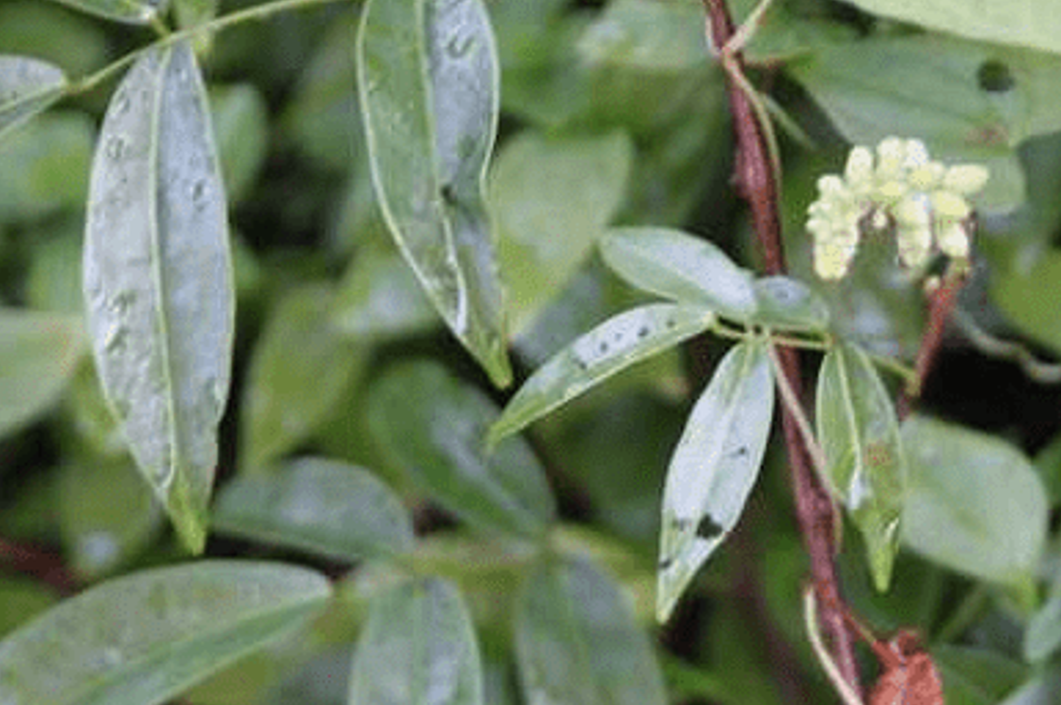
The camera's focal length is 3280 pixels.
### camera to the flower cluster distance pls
Its depth is about 50.6 cm.

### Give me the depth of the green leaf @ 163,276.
The camera is 52.4 cm from the green leaf @ 163,276.

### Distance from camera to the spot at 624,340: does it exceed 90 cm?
no

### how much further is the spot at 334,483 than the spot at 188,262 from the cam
My estimate is 13.4 cm.

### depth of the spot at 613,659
That's 63.5 cm.

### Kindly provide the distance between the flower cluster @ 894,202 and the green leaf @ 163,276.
~11.8 cm

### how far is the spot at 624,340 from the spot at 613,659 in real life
Looks like 13.7 cm.

